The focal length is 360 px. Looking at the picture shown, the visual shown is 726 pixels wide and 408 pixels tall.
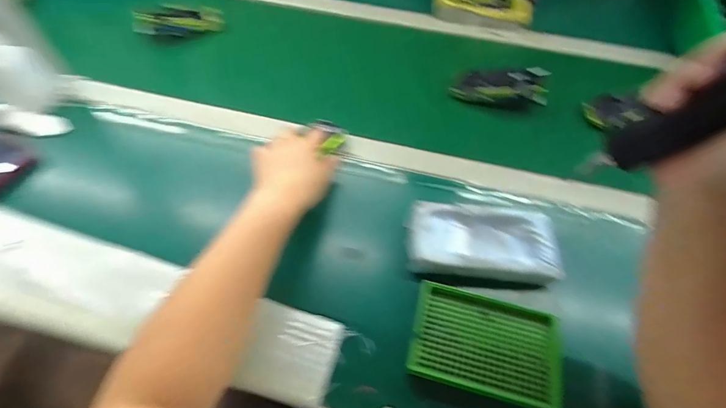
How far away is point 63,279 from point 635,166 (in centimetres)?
56.3

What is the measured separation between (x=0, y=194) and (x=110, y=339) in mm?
290

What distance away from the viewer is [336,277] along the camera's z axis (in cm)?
46.9

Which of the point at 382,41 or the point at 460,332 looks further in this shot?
the point at 382,41

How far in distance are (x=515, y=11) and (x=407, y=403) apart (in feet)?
2.151

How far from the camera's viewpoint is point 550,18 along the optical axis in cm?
105.7

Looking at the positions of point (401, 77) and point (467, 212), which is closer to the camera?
point (467, 212)

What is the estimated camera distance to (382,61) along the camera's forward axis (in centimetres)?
71.0

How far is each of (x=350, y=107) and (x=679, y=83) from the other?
653mm

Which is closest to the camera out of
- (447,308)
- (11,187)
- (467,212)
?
(447,308)

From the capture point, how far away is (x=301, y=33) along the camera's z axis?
805 mm

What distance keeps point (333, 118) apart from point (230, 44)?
30.6 centimetres

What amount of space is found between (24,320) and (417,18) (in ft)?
2.367

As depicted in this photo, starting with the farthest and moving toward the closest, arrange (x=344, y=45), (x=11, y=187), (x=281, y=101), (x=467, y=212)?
(x=281, y=101) → (x=344, y=45) → (x=11, y=187) → (x=467, y=212)

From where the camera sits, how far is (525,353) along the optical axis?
1.181ft

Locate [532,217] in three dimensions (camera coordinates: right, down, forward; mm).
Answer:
(197, 15, 422)

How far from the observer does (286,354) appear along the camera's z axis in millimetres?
366

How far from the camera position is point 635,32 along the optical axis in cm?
76.4

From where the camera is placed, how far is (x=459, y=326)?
37.5cm

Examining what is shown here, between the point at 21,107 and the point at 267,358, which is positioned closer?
the point at 267,358

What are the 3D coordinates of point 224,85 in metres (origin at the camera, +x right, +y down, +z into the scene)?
(-0.350, -0.299, 0.917)

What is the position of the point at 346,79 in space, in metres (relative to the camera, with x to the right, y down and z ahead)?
(-0.036, -0.271, 0.788)

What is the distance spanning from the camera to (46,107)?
0.529m
